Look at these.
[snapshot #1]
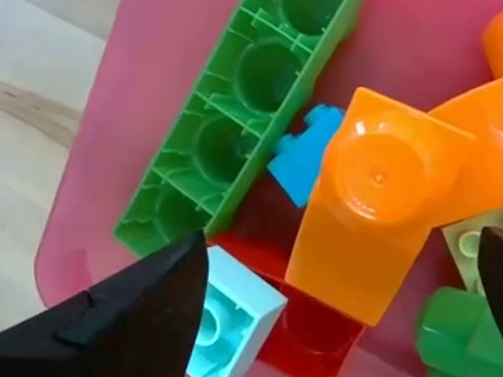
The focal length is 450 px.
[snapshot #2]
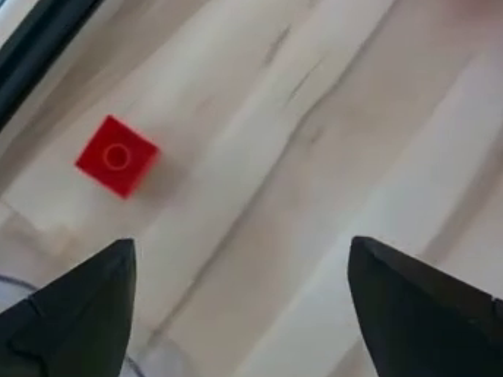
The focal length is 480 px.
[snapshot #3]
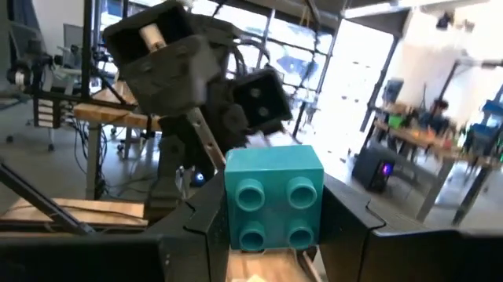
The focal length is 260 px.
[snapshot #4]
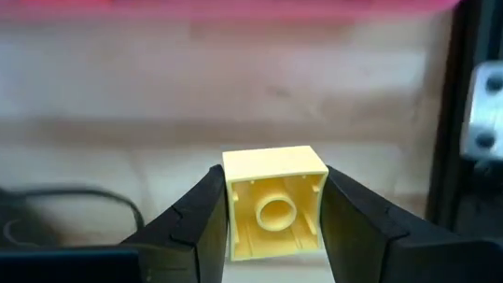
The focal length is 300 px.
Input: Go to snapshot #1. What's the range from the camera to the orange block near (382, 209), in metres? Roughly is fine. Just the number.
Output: 0.09
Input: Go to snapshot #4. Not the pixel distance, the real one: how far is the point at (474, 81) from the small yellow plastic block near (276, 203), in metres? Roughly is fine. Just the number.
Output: 0.13
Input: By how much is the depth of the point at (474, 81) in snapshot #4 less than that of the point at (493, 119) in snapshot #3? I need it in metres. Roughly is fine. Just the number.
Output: 2.98
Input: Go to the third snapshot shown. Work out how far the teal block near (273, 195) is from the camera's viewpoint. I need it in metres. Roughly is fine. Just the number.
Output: 0.08
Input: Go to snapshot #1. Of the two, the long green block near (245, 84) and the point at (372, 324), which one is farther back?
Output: long green block near (245, 84)
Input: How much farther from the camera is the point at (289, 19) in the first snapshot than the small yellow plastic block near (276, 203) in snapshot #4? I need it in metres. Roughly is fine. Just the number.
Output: 0.05
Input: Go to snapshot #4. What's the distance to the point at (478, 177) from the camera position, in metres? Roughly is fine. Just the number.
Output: 0.16
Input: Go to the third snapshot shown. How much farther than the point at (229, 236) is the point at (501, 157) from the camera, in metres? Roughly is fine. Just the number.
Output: 2.89
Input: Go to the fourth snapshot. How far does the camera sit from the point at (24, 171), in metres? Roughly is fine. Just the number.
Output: 0.18
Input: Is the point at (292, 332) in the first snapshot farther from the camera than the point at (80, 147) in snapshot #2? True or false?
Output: False
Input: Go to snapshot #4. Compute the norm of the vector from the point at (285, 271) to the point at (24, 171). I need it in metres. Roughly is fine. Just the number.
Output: 0.18
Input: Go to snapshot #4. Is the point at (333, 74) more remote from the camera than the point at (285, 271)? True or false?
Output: False
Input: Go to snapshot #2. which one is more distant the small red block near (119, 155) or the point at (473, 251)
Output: point at (473, 251)
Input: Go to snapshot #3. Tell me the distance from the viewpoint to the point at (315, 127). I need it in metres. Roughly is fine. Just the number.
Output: 4.93
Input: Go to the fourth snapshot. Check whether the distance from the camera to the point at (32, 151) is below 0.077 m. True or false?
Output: False
